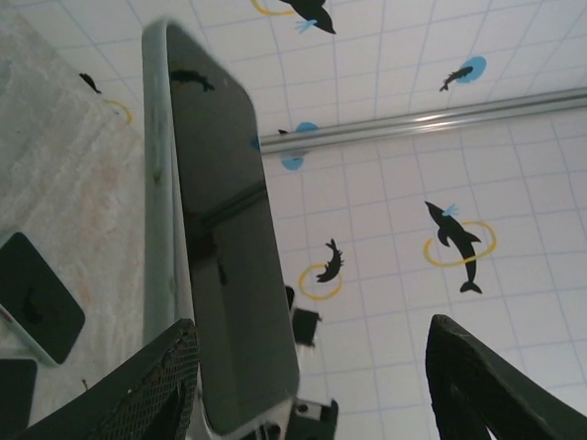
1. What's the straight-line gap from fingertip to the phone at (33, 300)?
42.1 cm
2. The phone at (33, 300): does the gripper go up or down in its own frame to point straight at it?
down
